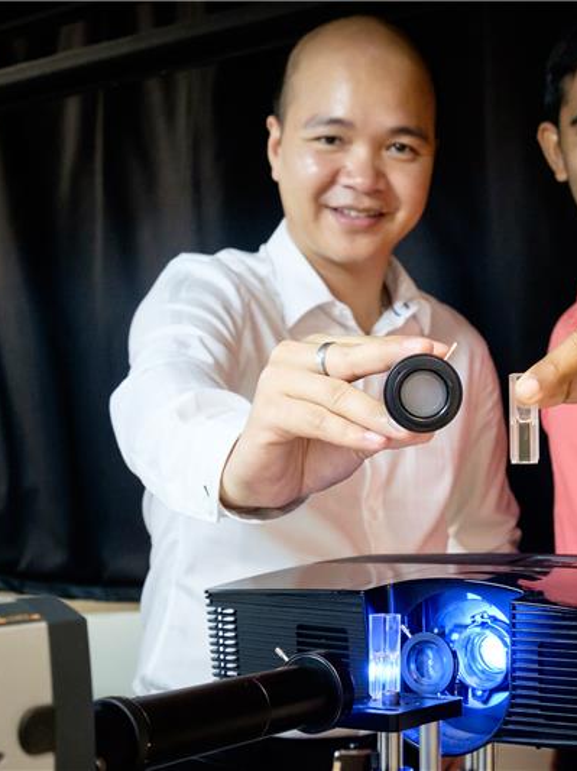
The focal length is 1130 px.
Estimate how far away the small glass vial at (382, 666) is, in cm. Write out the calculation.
Opposite edges: (385, 613), (385, 707)
True size ≈ 6.3 cm
Apparent size = 707 - 613 = 94 px
Depth = focal length × true size / apparent size = 1130 × 6.3 / 94 = 75.7 cm
